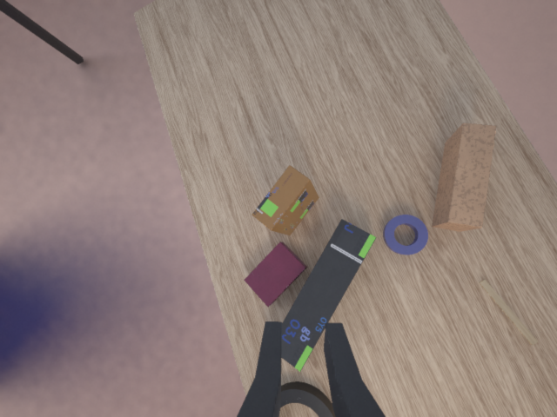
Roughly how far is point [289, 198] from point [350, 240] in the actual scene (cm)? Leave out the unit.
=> 11.2
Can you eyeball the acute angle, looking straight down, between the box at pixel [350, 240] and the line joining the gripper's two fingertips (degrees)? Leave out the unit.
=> 60
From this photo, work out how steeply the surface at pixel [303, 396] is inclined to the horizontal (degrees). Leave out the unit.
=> 1
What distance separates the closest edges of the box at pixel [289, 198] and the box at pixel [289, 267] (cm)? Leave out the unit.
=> 1.5
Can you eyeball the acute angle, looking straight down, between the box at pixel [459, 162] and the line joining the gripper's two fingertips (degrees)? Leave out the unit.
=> 78
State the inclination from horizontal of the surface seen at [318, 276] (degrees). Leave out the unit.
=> 0
